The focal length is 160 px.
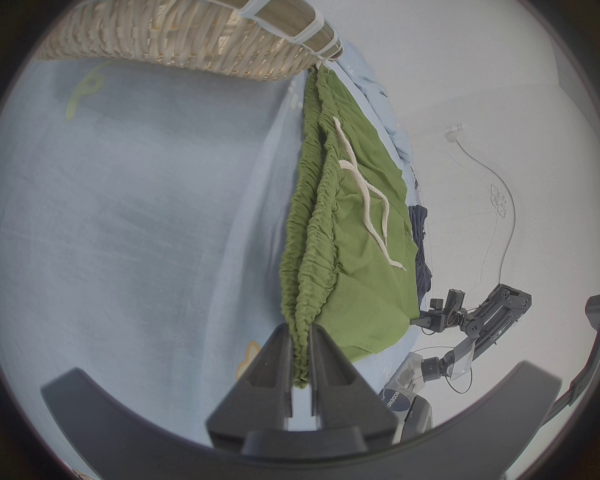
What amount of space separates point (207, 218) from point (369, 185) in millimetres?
168

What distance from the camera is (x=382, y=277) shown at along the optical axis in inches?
6.45

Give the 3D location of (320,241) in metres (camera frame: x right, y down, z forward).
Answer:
(0.013, 0.001, 0.098)

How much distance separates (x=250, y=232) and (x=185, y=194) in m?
0.042

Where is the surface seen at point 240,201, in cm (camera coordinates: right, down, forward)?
(-3.5, -2.3, 9.3)

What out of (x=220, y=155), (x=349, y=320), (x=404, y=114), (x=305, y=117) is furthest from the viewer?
(x=404, y=114)

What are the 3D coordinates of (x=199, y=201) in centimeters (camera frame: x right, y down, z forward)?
(-5.3, -2.0, 7.6)

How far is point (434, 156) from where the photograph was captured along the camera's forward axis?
0.923 m

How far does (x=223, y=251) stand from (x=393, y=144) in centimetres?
90.9

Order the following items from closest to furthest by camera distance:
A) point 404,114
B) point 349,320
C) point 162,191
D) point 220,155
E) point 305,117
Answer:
1. point 162,191
2. point 220,155
3. point 349,320
4. point 305,117
5. point 404,114

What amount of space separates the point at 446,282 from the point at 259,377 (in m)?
1.117

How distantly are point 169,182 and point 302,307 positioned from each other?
9.5 cm

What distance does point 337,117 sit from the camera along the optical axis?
0.151 metres

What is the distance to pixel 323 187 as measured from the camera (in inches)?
4.43

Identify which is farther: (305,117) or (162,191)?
(305,117)

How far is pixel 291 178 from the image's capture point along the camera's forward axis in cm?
12.5

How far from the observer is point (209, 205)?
8.0 centimetres

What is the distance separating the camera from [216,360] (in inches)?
2.70

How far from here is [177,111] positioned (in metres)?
0.066

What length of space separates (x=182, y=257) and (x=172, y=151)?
0.188ft

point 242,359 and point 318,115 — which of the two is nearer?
point 242,359

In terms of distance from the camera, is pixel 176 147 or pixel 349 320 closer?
pixel 176 147

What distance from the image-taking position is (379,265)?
161 mm
